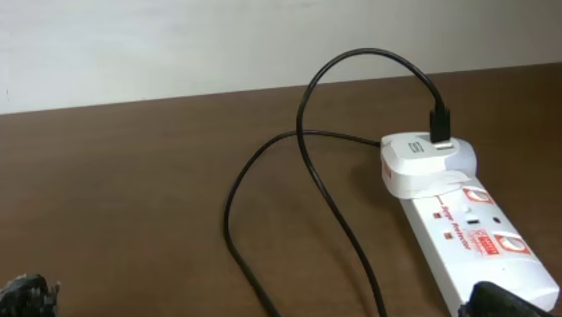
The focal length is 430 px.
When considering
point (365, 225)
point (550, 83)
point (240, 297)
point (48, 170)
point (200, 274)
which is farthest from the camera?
point (550, 83)

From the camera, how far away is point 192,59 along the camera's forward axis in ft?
1.927

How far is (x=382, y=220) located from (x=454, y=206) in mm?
59

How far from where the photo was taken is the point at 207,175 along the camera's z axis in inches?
17.45

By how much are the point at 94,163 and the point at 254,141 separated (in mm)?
182

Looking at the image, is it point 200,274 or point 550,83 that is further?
point 550,83

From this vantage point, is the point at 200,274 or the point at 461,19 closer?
the point at 200,274

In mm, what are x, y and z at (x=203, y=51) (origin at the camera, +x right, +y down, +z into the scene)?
(-106, -146, 583)

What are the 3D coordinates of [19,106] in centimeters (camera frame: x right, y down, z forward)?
(-37.8, -7.5, 60.3)

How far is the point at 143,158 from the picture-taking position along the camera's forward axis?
0.480 metres

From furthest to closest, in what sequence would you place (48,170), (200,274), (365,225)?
(48,170)
(365,225)
(200,274)

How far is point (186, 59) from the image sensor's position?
587 mm

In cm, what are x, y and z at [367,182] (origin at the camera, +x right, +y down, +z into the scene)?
(8.1, 2.2, 41.5)

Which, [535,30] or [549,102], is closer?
[549,102]

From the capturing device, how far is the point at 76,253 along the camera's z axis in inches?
14.13

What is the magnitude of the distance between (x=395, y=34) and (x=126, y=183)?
0.399m

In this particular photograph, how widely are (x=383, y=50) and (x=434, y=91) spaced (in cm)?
26.8

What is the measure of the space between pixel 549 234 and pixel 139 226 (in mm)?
334

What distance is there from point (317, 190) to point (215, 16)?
0.948ft

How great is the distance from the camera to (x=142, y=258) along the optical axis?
0.348m

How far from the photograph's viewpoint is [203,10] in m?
0.554

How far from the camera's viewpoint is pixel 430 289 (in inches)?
12.09

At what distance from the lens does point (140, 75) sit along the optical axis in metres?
0.594
